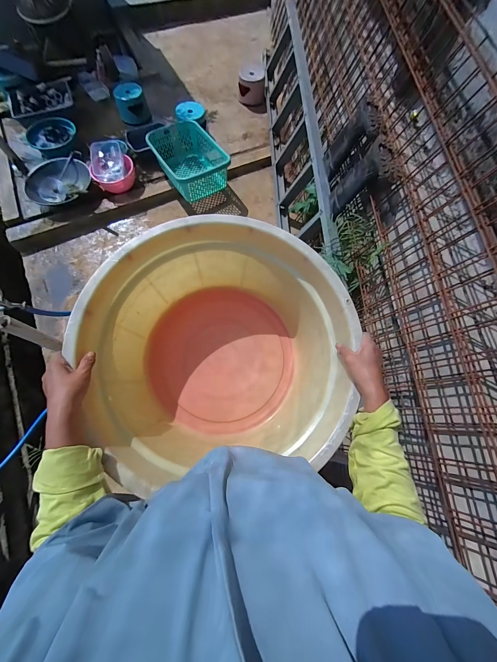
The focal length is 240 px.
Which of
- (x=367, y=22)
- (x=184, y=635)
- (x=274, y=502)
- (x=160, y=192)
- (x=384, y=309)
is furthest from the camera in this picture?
(x=160, y=192)

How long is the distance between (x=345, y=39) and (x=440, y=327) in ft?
5.898

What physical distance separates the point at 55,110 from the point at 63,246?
116.7 cm

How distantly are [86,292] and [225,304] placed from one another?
348 millimetres

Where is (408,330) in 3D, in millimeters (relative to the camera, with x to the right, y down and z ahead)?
(618, -1, 926)

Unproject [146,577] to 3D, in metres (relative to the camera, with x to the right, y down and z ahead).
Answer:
(-0.088, 0.214, 0.208)

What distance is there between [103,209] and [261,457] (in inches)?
76.00

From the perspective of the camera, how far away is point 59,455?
32.9 centimetres

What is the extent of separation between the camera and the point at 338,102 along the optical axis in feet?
4.691

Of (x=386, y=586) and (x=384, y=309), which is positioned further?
(x=384, y=309)

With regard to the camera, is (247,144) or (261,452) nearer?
(261,452)

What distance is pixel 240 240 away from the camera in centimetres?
54.1

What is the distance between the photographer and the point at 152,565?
218 mm

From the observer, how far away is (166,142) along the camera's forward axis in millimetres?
1800

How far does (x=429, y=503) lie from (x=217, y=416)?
0.855 m

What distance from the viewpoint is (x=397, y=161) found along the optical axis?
100.1 centimetres

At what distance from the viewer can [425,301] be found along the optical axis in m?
0.902

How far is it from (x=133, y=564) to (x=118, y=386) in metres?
0.355

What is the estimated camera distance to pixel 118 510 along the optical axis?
1.149 feet

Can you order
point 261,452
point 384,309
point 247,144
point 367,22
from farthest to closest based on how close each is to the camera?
point 247,144
point 367,22
point 384,309
point 261,452

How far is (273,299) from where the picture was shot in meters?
0.676

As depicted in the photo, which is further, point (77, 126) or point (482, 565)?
point (77, 126)

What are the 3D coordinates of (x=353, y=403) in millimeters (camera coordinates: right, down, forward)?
(193, 133, 443)
